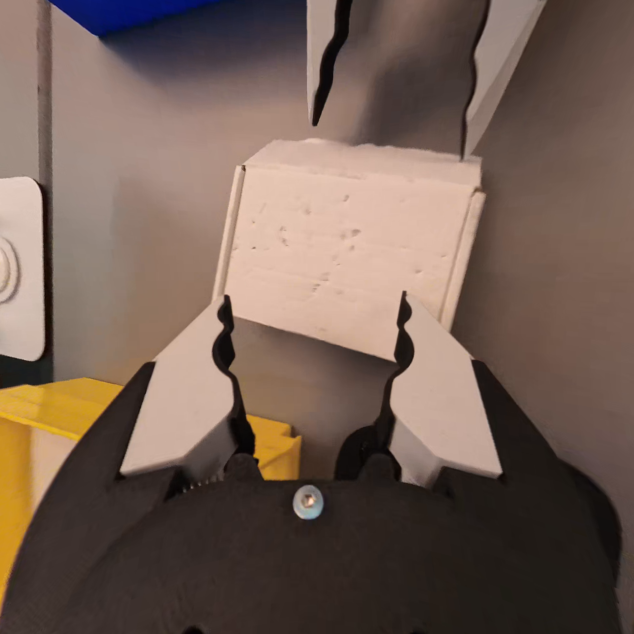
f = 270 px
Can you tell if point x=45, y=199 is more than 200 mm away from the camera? Yep
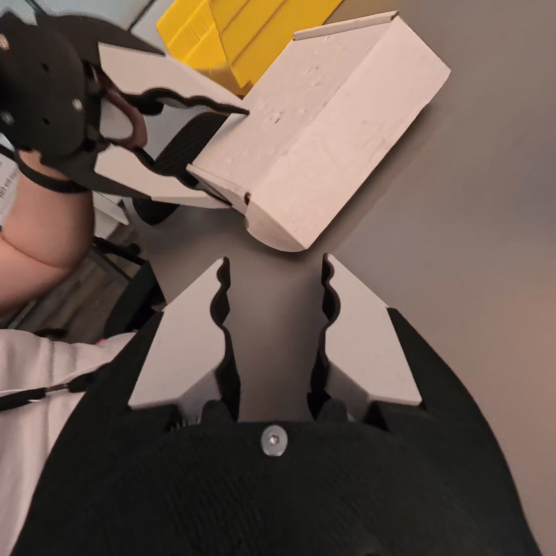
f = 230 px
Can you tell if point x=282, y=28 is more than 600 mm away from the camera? Nope
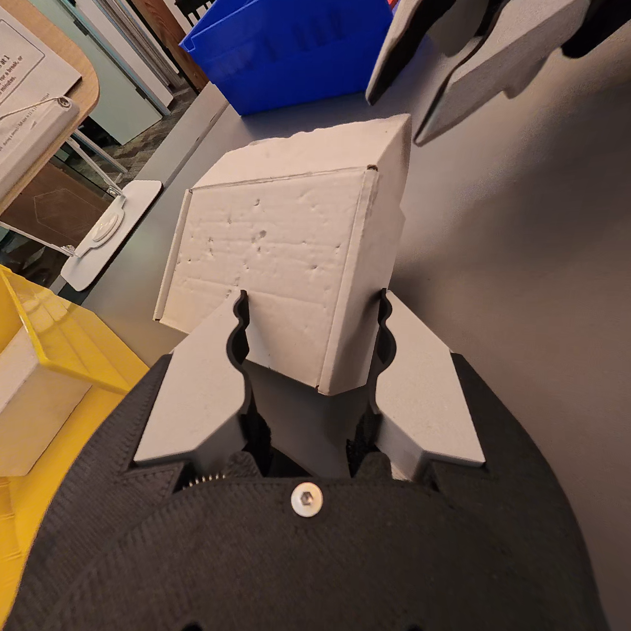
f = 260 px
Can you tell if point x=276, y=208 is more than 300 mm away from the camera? Nope
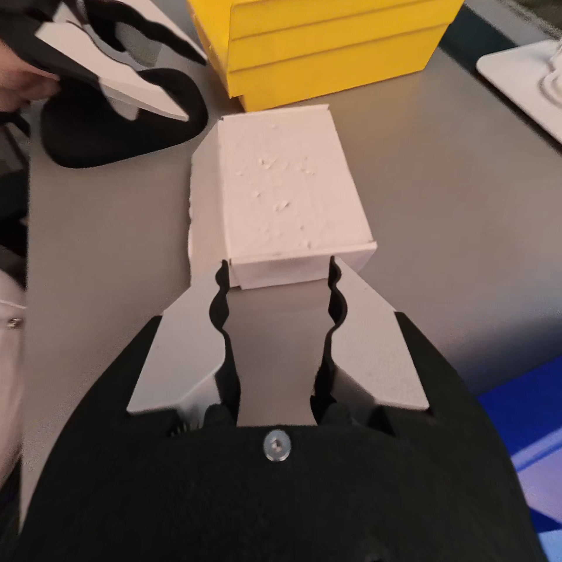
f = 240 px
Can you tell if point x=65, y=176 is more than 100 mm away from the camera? Yep
